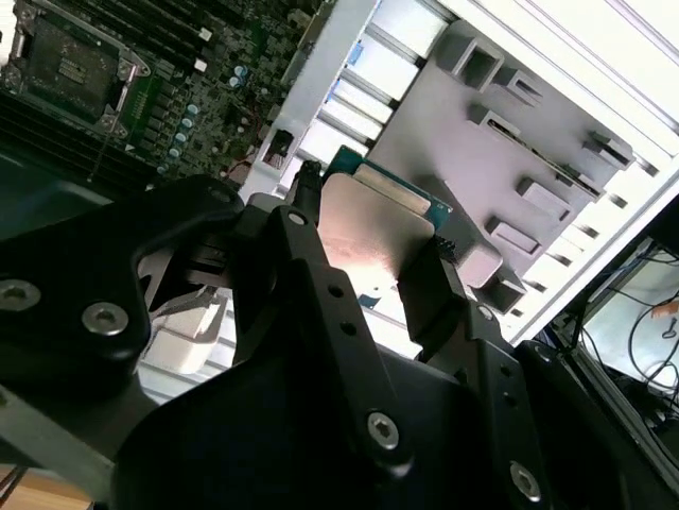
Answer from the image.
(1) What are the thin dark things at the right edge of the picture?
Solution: cables
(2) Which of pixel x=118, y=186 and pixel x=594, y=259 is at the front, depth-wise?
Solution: pixel x=118, y=186
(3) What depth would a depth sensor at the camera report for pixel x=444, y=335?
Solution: approx. 12.3cm
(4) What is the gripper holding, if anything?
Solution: a computer processor chip with a metal lid
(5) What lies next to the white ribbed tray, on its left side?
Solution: A green circuit board is next to the tray.
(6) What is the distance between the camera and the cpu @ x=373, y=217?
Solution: approx. 14.3cm
